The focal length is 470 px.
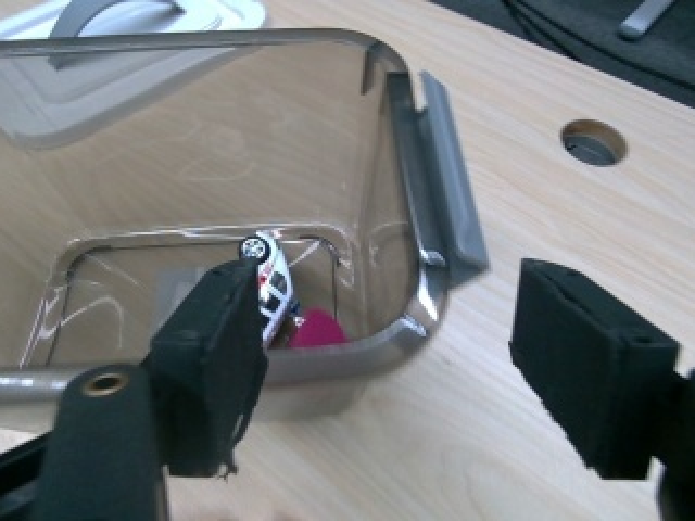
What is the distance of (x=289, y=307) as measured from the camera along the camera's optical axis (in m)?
0.253

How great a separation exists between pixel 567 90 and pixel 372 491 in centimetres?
34.4

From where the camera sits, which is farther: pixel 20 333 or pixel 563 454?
pixel 20 333

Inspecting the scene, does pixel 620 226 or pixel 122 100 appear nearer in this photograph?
pixel 122 100

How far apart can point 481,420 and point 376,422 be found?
0.183 ft

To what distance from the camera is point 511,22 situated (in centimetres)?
150.5

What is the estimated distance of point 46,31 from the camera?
1.371 ft

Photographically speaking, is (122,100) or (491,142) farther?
(491,142)

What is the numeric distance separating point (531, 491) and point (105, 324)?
25.1cm

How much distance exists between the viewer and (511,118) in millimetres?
371

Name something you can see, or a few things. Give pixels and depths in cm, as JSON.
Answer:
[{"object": "small white toy car", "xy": [272, 285], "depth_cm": 24.8}, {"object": "pink block", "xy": [318, 326], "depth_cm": 24.1}]

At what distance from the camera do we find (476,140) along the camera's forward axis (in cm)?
35.8

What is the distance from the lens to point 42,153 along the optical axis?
25.7 cm

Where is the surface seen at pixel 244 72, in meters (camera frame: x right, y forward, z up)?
(-0.050, 0.227, 0.090)

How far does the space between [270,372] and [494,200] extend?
24.2cm

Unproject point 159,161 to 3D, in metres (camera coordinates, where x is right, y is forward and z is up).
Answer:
(-0.109, 0.274, 0.058)

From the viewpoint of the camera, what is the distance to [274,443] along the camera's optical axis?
245 millimetres

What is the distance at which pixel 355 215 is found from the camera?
0.998 feet
